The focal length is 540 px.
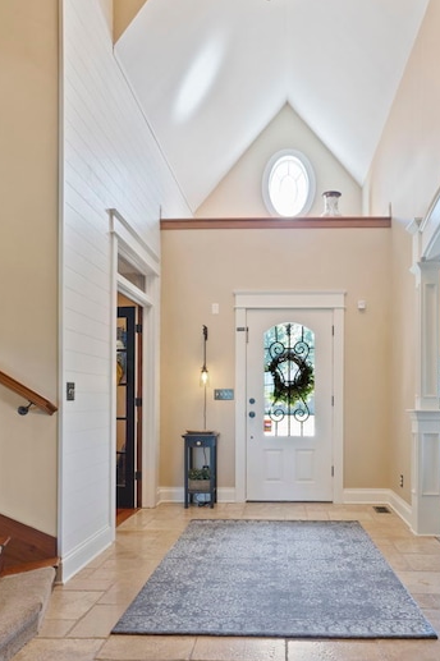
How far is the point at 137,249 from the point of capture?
4.93 metres

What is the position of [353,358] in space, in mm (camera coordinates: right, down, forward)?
(1410, 310, 5566)

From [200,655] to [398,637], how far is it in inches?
35.8

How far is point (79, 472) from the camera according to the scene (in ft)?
11.6

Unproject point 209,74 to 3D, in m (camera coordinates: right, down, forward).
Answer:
(-0.07, -2.56, 5.86)

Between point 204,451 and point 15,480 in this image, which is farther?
point 204,451

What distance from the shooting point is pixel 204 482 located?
5.42m

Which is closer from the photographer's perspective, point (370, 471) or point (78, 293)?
point (78, 293)

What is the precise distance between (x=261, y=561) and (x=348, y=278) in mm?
3186

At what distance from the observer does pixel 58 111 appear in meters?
3.47

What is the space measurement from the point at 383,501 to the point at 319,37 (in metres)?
4.97

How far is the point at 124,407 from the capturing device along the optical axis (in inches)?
214

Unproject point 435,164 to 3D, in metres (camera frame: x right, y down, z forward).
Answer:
(1.61, -1.21, 4.03)

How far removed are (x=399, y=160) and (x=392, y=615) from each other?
166 inches

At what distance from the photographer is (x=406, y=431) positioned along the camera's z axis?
4.76 m

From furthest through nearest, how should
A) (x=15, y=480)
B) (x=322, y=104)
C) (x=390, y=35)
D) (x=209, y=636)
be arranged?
(x=322, y=104), (x=390, y=35), (x=15, y=480), (x=209, y=636)

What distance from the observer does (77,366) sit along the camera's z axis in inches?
141

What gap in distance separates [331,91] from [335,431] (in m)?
4.16

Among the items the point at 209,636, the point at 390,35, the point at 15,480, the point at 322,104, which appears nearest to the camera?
the point at 209,636

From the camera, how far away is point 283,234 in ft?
19.0

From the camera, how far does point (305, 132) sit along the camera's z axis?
8.57 m

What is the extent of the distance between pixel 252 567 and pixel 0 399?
72.9 inches

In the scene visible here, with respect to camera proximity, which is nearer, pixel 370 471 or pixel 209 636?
pixel 209 636
